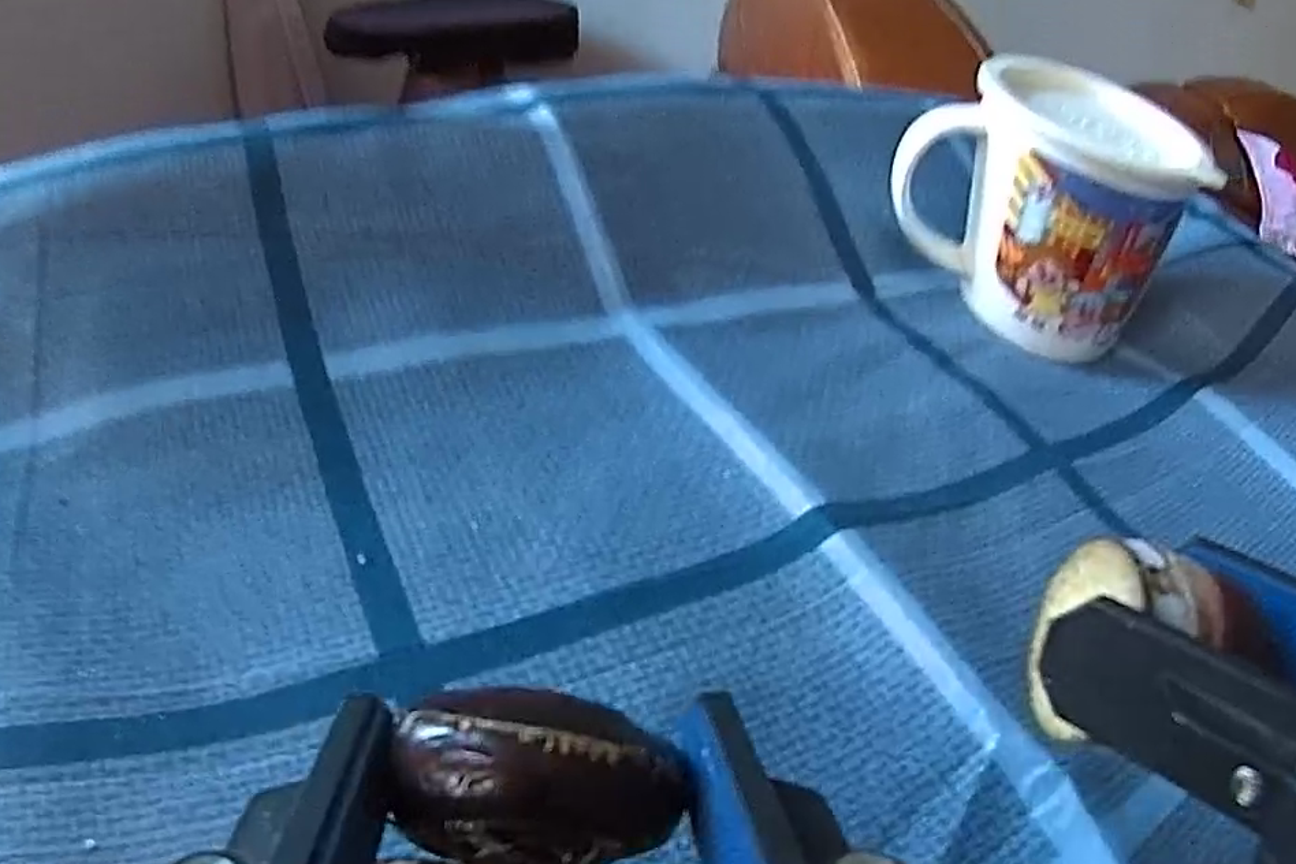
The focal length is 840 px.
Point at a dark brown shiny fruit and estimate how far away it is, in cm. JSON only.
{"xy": [532, 786], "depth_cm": 9.7}
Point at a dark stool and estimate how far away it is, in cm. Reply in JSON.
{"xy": [457, 40], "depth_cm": 164.0}
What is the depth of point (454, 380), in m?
0.240
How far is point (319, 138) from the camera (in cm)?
26.4
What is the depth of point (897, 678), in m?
0.164
